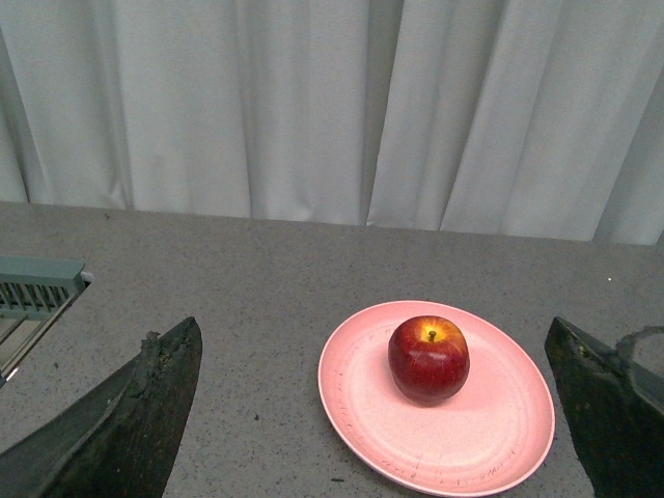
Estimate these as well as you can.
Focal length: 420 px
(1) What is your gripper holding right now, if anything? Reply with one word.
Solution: Nothing
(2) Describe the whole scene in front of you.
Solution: A round pink plate with a dark red apple on it sits on a speckled grey surface. A pale curtain hangs across the background, and part of a grey-green slatted object is visible at the left edge. Two dark gripper fingers reach in from the lower left and right.
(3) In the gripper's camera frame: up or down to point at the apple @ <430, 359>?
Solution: down
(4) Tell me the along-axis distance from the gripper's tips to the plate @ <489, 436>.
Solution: 16.7 cm
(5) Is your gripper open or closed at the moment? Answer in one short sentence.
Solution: My gripper is open.
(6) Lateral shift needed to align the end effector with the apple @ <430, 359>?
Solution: 7.9 cm right
